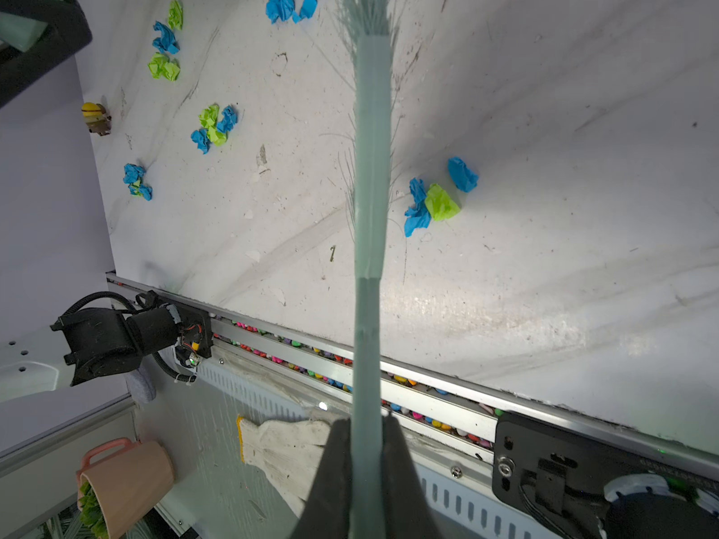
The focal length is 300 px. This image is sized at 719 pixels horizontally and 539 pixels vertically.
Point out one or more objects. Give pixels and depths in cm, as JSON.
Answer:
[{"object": "pink pot", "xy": [128, 481], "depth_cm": 60.6}, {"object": "white knitted glove", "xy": [281, 448], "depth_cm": 40.7}]

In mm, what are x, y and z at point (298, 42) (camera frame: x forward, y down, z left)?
(277, -198, 56)

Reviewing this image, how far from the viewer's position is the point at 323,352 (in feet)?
1.147

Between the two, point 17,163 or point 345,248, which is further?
point 17,163

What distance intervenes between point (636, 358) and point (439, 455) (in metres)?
0.172

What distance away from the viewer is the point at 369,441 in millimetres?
78

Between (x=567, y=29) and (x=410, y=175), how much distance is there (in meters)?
0.122

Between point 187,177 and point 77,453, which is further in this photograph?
point 77,453

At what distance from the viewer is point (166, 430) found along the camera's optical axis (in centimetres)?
65.8

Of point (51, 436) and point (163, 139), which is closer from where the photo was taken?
point (163, 139)

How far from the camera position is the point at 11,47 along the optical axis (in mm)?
160

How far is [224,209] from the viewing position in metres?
0.390

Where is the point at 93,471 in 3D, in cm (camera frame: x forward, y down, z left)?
(59.3, 36.1, 50.8)

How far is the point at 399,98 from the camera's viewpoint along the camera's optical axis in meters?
0.235

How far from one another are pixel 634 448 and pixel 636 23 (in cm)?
23.3

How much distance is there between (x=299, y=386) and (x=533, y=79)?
358 millimetres

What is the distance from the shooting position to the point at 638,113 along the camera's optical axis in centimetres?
16.2

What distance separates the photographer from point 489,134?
204 mm
